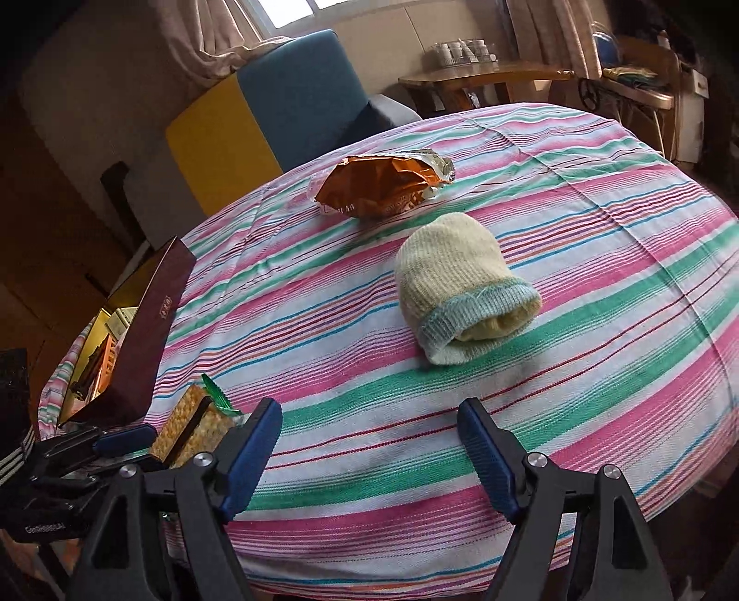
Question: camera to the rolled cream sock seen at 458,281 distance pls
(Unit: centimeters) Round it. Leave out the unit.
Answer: 12

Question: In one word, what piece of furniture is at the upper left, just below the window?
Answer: Chair

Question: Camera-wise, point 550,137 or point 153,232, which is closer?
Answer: point 550,137

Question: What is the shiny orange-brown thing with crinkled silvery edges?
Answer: It is a crumpled foil wrapper or snack bag.

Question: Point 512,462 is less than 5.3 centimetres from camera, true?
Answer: no

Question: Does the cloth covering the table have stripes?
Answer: Yes, it does.

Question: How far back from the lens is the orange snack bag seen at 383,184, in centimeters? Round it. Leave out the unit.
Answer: 20

